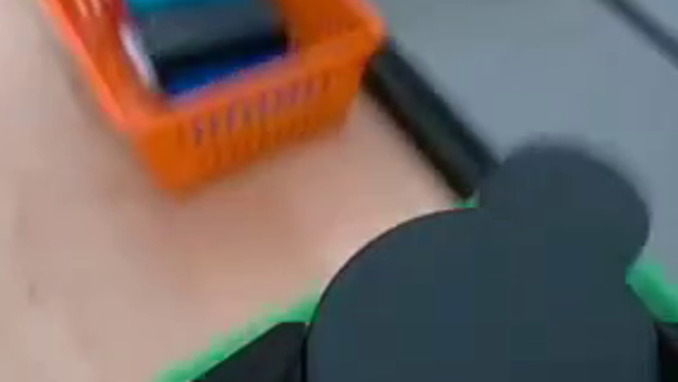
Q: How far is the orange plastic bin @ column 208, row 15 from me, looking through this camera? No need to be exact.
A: approximately 36 centimeters
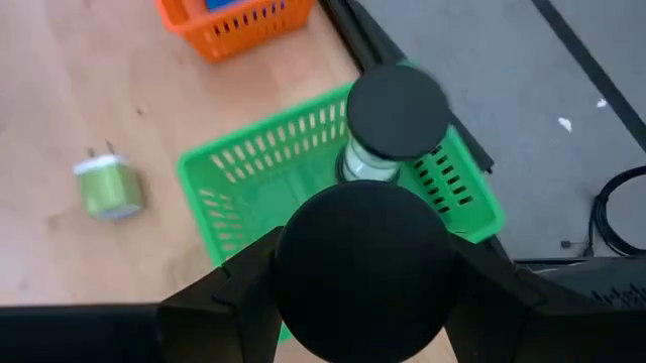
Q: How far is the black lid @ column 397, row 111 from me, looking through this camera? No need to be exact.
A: approximately 14 centimeters
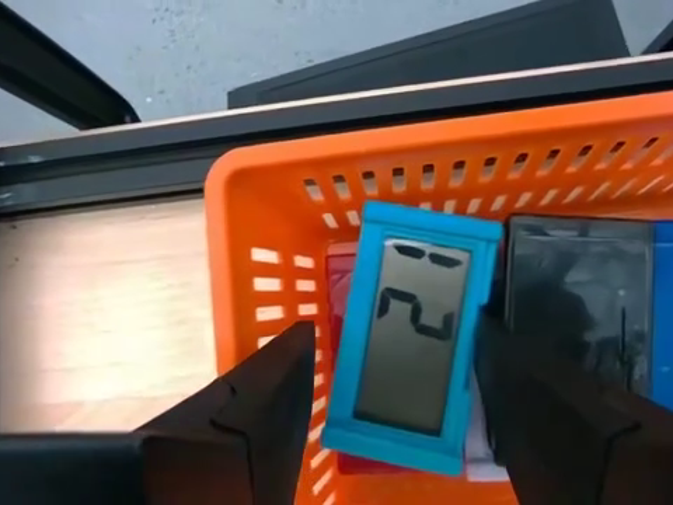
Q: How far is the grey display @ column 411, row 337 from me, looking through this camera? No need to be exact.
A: approximately 11 centimeters
